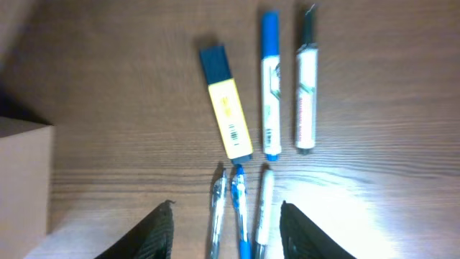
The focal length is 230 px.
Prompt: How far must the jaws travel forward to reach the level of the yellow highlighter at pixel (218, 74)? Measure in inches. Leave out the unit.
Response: 5.6

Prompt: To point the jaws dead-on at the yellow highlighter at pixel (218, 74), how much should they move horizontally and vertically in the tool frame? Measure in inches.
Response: 0.4 left, 1.1 up

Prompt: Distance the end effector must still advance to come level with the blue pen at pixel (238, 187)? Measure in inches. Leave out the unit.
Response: 5.0

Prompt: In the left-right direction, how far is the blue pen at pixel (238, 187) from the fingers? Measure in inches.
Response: 0.4 right

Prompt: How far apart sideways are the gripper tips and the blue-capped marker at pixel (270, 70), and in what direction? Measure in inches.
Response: 1.5 right

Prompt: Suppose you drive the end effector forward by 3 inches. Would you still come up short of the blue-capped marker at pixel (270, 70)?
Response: Yes

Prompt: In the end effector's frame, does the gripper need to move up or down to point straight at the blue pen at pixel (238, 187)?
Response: down

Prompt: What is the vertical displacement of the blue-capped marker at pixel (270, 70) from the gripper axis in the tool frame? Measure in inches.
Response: 1.2 up

